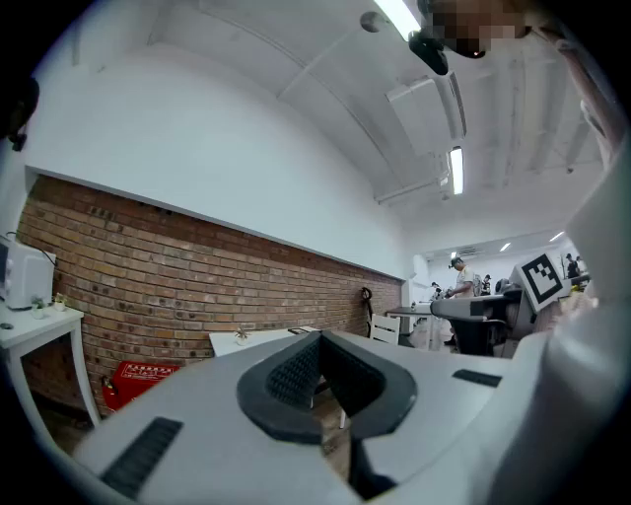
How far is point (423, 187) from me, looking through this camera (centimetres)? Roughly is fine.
Approximately 202 cm.

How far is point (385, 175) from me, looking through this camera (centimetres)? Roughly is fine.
Approximately 240 cm.

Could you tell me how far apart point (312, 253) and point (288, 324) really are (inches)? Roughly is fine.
Approximately 27 in.

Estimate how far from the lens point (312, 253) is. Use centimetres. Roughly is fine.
Approximately 144 cm.

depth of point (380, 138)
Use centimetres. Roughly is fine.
Approximately 183 cm.

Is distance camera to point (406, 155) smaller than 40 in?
No.

